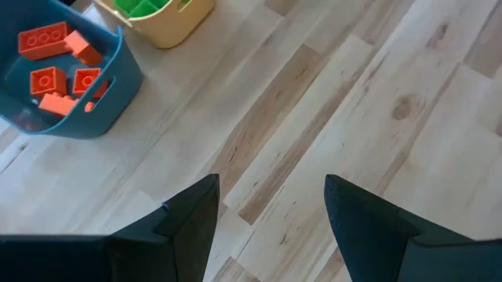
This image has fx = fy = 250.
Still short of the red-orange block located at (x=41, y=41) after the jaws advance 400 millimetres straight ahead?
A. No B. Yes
A

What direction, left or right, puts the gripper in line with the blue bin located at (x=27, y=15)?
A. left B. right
A

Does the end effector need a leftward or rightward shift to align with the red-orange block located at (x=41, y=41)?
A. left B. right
A

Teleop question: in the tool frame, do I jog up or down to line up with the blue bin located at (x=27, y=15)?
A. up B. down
A

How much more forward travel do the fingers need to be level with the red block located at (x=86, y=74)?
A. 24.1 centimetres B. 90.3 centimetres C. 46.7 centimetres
A

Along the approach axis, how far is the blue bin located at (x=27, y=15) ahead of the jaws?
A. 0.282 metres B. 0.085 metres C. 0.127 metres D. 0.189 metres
A

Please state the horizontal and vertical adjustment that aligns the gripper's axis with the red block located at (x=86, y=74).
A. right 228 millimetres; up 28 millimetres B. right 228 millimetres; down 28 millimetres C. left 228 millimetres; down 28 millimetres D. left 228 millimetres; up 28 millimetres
D

